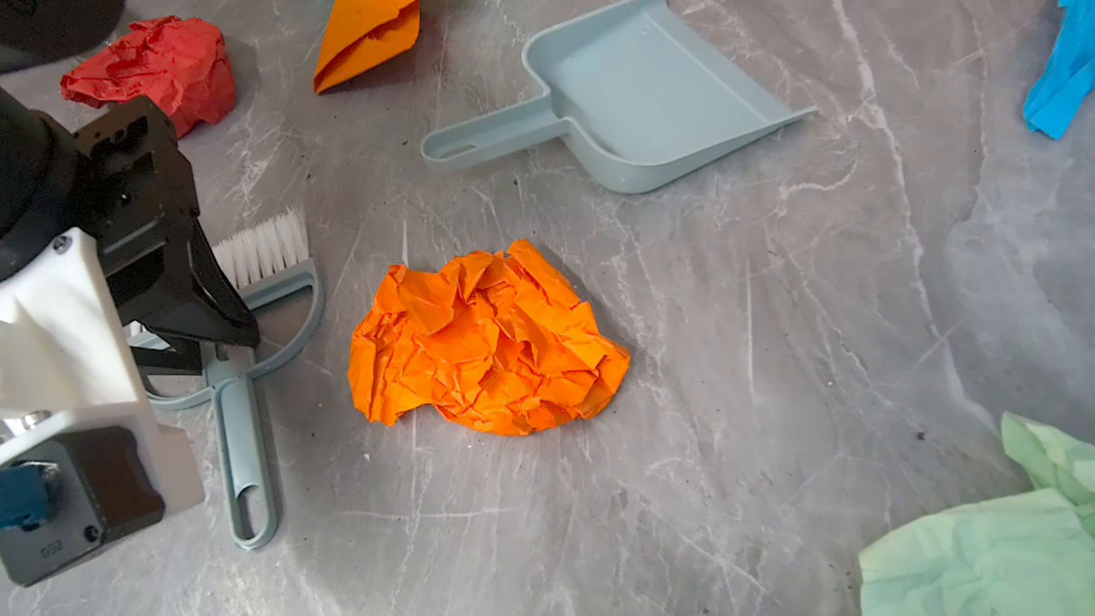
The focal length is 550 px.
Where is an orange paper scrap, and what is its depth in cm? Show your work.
Pixel: (477, 340)
Edges: (349, 372), (596, 323)
Span in the image = sqrt((596 - 349)^2 + (372 - 323)^2) = 252 px
True span ≈ 11.4 cm
Distance from the camera = focal length * true span / span in the image = 550 * 11.4 / 252 = 24.9 cm
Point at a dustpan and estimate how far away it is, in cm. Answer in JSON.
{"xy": [650, 106], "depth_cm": 30.6}
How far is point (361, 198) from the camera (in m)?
0.314
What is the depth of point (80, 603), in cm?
23.7
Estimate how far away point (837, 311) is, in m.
0.239
